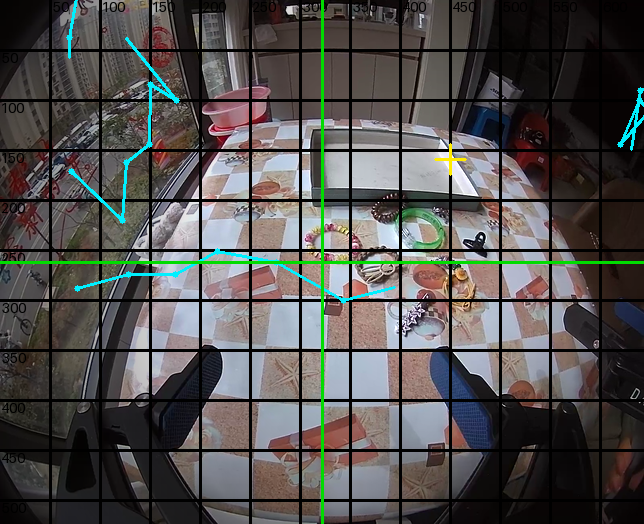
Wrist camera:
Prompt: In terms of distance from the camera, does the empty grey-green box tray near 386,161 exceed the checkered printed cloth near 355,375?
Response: Yes.

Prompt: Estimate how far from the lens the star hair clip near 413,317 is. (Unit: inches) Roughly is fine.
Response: Approximately 11 inches.

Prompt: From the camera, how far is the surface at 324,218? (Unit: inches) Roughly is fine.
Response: Approximately 14 inches.

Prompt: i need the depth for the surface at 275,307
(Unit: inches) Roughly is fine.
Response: Approximately 11 inches.

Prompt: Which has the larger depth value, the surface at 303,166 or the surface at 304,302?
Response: The surface at 303,166.

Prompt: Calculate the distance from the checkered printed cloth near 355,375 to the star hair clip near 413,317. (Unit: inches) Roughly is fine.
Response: Approximately 4 inches.

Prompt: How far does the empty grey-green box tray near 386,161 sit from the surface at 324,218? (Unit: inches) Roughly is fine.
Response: Approximately 8 inches.

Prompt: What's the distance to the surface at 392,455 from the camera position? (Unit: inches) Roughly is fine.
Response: Approximately 8 inches.

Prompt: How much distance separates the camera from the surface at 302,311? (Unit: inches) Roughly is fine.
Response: Approximately 11 inches.

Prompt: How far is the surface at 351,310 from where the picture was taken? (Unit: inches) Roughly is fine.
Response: Approximately 11 inches.

